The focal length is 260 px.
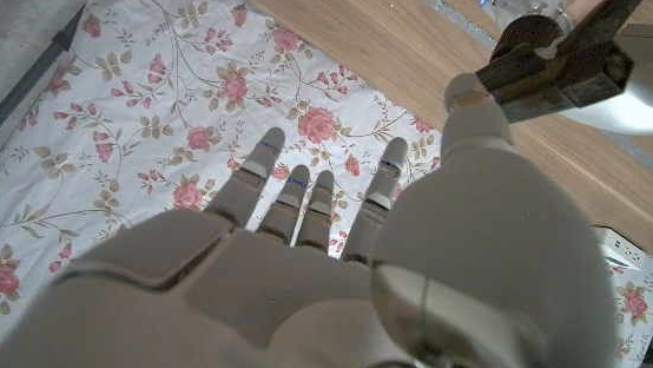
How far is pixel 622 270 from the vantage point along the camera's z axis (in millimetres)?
674

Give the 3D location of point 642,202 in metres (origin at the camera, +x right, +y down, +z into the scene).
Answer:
(0.617, 0.033, 0.487)

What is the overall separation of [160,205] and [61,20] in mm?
397

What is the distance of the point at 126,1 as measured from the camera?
54.5 cm

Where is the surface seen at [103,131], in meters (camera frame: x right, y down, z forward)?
(-0.440, -0.095, 0.536)

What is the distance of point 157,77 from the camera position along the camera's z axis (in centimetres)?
55.6

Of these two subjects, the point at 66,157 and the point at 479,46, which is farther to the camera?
the point at 66,157

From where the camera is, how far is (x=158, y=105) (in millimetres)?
556

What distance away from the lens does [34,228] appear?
1.684 feet

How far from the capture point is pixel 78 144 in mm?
528

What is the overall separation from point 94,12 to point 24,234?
41.3 centimetres

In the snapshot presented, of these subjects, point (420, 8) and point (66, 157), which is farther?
point (66, 157)

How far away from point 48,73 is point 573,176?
3.504ft

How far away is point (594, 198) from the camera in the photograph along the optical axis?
553 mm

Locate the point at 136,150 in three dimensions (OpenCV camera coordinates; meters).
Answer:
(-0.384, -0.062, 0.547)

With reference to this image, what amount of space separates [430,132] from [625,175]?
0.351 m

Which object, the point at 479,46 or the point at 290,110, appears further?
the point at 290,110

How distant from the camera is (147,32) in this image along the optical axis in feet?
1.811

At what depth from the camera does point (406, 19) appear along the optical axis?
409 mm

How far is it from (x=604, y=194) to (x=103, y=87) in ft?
3.398

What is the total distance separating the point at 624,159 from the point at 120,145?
922 mm
